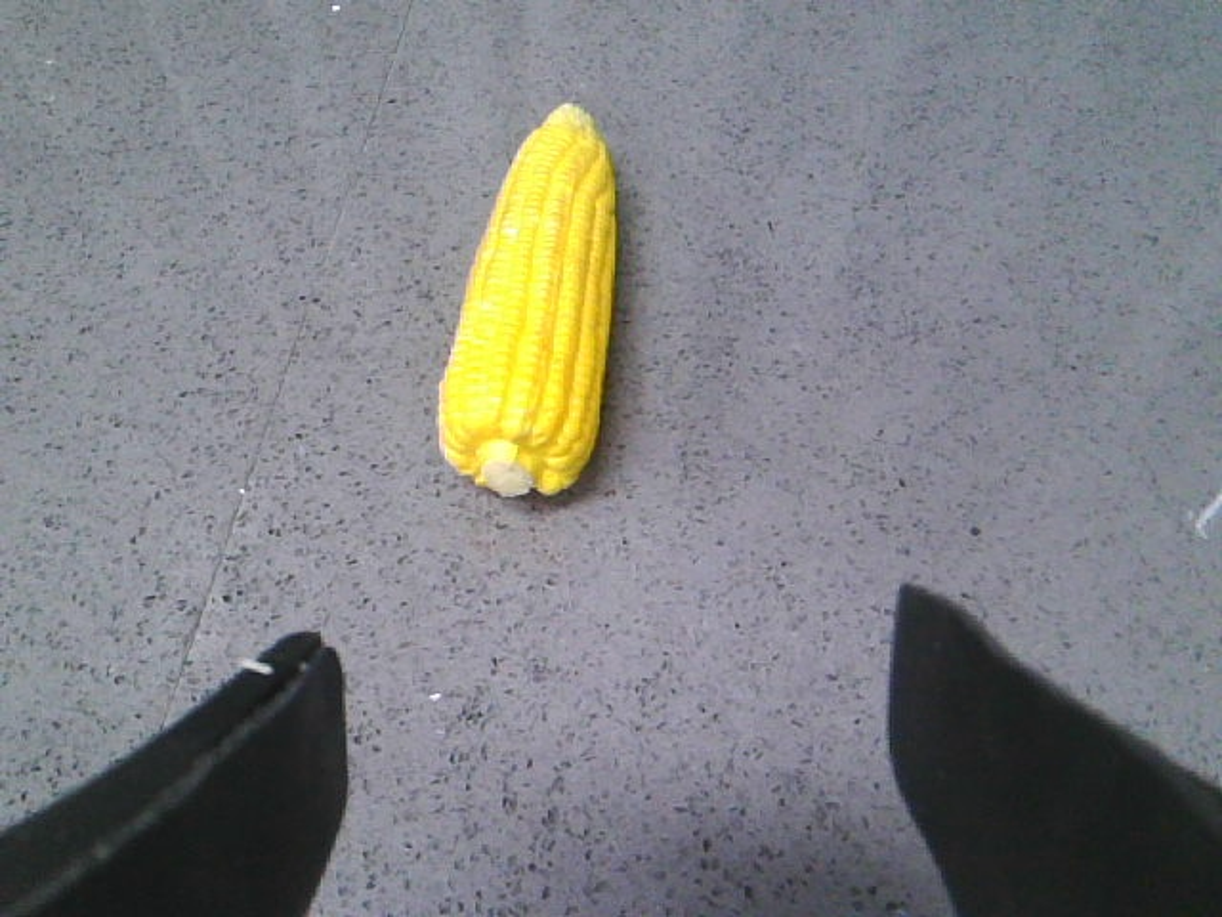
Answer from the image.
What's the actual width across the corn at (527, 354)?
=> about 0.049 m
